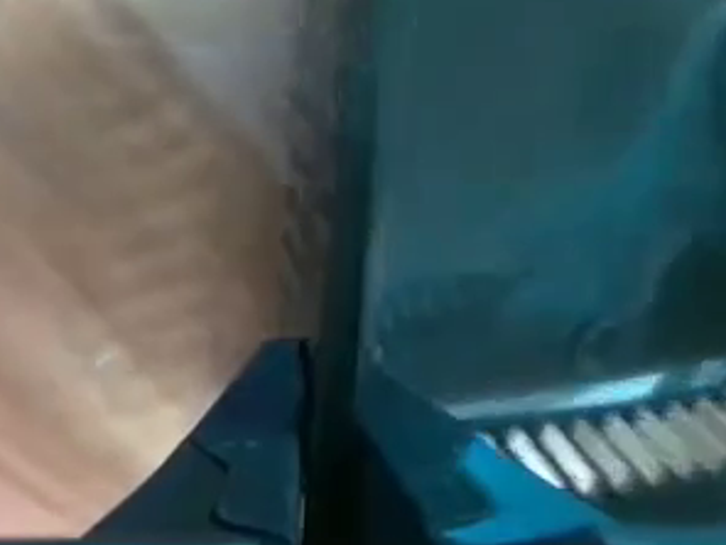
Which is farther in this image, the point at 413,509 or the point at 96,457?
the point at 96,457

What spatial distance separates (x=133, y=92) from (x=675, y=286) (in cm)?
11.1

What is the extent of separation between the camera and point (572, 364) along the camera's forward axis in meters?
0.162

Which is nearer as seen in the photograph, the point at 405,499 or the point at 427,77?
the point at 405,499

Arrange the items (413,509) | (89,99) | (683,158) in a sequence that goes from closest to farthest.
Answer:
(413,509)
(89,99)
(683,158)

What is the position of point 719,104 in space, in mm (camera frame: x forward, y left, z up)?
(153, -63, 31)

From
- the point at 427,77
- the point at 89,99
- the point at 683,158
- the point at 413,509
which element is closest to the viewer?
the point at 413,509

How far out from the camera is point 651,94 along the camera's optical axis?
0.480ft

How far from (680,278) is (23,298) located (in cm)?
12.3

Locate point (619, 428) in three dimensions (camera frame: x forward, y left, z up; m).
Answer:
(0.170, -0.050, -0.031)

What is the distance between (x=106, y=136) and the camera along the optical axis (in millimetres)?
110

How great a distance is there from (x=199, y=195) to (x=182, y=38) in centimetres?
2.4

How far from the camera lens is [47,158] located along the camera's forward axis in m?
0.107

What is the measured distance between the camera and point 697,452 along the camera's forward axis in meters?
0.179

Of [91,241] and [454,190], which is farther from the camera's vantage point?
[454,190]

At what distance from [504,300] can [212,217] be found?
2.25 inches

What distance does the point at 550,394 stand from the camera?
0.531 feet

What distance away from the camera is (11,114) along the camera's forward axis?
10.3 centimetres

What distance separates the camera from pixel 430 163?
0.437 feet

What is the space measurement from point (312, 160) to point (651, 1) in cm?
6.3

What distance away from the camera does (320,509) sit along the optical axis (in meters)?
0.089

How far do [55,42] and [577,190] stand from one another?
3.64 inches

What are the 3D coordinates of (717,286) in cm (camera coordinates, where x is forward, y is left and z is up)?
(17.0, -6.9, -0.2)
